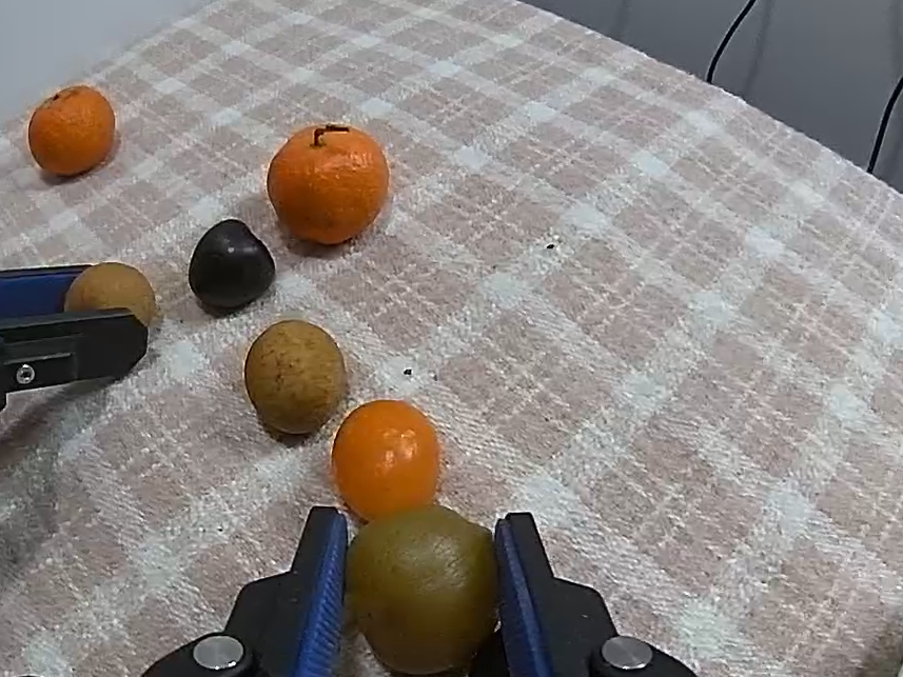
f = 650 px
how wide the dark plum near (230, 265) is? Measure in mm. 26mm
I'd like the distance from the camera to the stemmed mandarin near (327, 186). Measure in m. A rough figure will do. 0.18m
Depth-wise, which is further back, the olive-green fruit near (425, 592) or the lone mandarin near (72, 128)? the lone mandarin
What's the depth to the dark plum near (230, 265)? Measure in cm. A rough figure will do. 18cm
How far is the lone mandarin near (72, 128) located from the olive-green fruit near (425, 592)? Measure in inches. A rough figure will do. 9in
